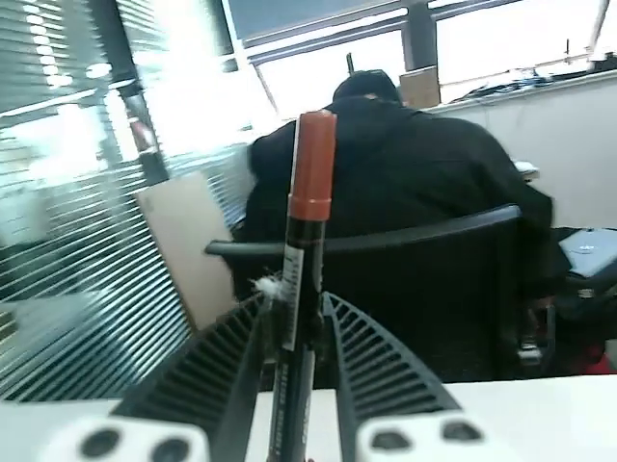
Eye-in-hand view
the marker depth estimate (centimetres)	11.7
